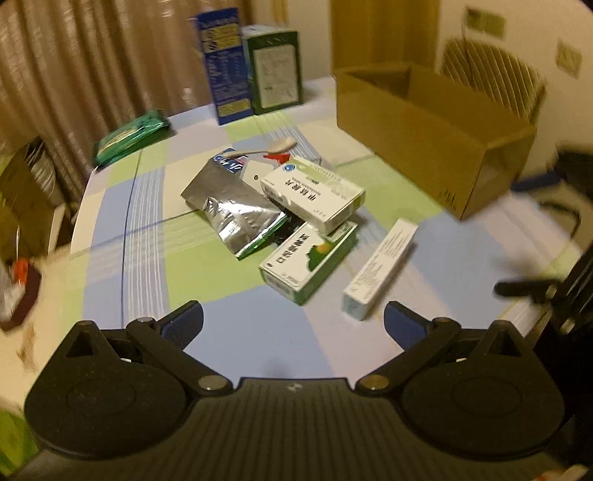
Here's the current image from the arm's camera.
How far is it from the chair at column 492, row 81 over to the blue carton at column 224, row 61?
33.9 inches.
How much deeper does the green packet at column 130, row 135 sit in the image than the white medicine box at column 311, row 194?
10.0 inches.
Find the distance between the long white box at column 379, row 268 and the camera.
10.8 inches.
